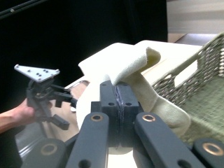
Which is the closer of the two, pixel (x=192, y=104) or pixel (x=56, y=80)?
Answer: pixel (x=192, y=104)
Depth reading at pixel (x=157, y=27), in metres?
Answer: 1.446
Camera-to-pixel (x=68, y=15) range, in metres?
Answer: 1.274
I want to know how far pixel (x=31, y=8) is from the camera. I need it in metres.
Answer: 1.094
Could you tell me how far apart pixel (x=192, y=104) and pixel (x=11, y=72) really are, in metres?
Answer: 1.255
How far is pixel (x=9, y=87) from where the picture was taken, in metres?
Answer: 1.156
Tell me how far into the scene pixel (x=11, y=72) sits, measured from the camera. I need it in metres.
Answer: 1.135
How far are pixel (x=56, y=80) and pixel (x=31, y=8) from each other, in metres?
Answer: 0.611
